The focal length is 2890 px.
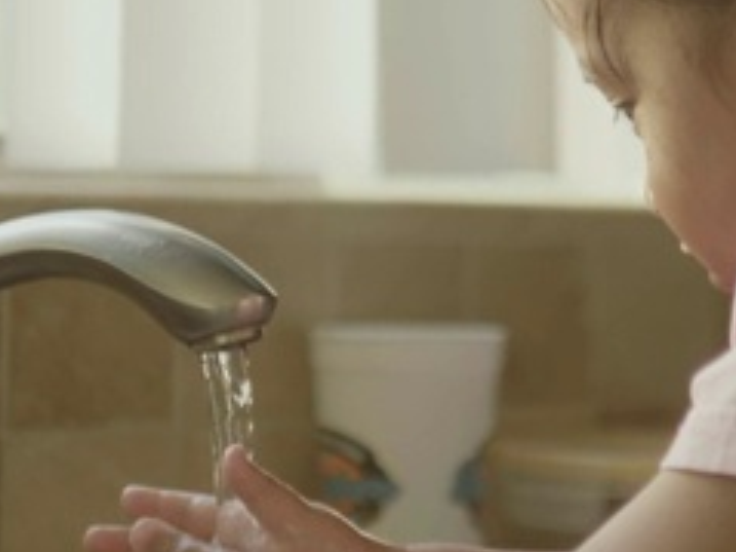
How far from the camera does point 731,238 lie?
117 cm

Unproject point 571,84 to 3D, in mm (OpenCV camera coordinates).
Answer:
(157, -148, 2242)

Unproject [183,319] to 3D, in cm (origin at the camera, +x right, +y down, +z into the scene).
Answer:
(-8, 2, 120)

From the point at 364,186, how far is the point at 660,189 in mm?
882

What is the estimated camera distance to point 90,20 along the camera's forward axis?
1876 millimetres

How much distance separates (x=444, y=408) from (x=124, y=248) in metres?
0.67

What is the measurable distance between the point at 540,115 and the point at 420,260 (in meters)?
0.28

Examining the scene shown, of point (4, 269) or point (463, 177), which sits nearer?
point (4, 269)

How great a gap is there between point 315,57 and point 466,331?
230 millimetres

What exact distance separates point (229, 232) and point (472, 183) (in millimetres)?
361

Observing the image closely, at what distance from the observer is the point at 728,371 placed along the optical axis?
101 cm

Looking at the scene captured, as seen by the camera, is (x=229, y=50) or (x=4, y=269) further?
(x=229, y=50)

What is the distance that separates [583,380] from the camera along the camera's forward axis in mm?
2120

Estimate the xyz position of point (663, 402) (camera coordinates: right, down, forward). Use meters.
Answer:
(0.22, 0.10, 2.19)

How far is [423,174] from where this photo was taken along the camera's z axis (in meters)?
2.12

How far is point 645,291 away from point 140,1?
1.58 ft

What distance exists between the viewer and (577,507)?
1859 millimetres

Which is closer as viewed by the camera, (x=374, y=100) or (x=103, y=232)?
(x=103, y=232)

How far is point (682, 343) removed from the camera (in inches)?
86.3

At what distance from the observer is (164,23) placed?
1906 mm

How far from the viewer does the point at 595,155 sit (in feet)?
7.34
